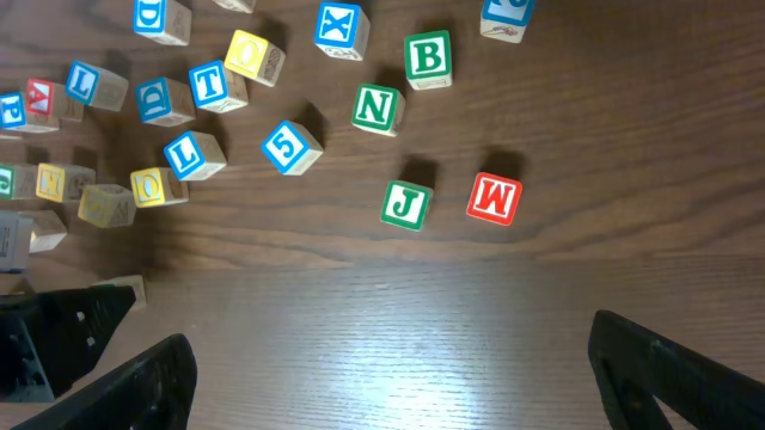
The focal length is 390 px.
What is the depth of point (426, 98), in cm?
29.2
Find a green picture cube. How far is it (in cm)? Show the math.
Location: (408, 196)
Opposite edges: (385, 199), (426, 211)
Size in pixels = sqrt((426 - 385)**2 + (211 - 199)**2) = 43 px
Real size ~ 2.9 cm
Depth = focal length * real size / size in pixels = 390 * 2.9 / 43 = 26.3 cm
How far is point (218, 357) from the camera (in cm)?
35.2
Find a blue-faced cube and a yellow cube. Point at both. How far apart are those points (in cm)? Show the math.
Blue-faced cube: at (341, 36), depth ~ 27.2 cm
Yellow cube: at (256, 57), depth ~ 28.8 cm
Offset in the image plane ~ 6.5 cm
Depth offset = 28.8 - 27.2 = 1.6 cm
Distance = sqrt(offset in the image plane**2 + depth offset**2) = sqrt(6.5**2 + 1.6**2) = 6.7 cm
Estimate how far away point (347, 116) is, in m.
0.31
